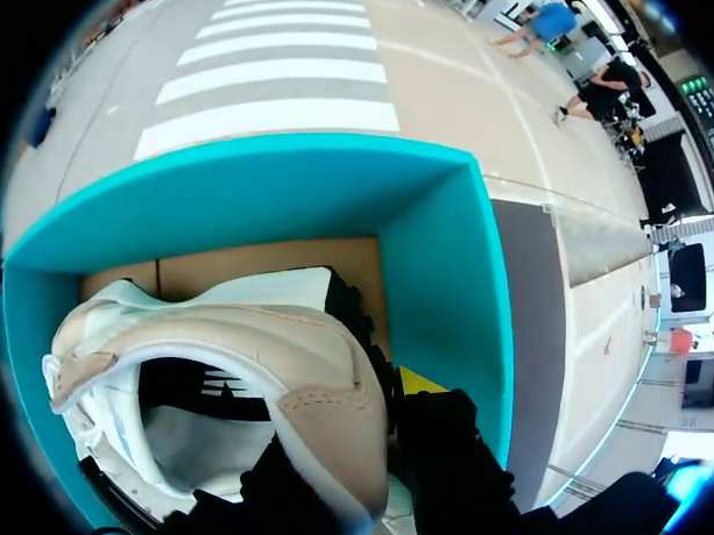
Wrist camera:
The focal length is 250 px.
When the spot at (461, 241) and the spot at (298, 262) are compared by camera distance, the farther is the spot at (298, 262).
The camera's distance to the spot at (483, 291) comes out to 0.094 m.
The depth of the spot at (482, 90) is 1.430 m.
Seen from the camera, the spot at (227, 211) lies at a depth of 0.117 m.
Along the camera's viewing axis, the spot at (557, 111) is 1.834 m out.
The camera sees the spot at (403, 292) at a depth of 0.175 m.
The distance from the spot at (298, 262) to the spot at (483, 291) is 0.150 m.
